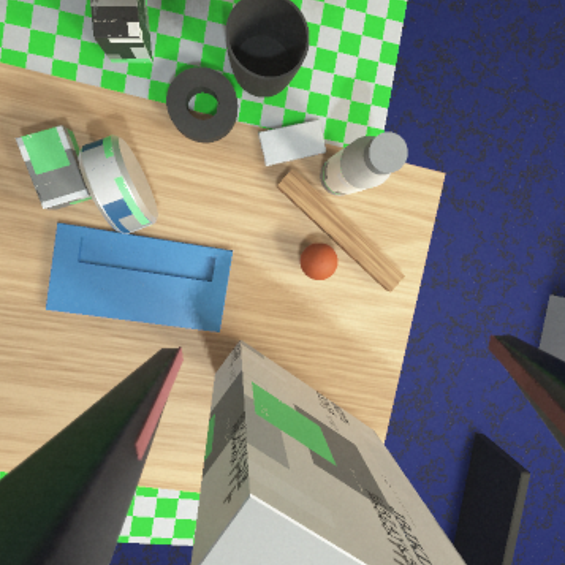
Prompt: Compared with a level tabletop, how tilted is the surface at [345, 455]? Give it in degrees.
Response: 90

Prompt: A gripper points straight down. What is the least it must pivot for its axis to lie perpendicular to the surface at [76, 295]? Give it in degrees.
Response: 0

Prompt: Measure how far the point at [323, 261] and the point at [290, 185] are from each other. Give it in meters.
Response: 0.086

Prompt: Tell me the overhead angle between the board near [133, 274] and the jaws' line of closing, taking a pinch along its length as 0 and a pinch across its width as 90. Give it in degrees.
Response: 12

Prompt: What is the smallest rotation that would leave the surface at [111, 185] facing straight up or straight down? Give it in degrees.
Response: 7

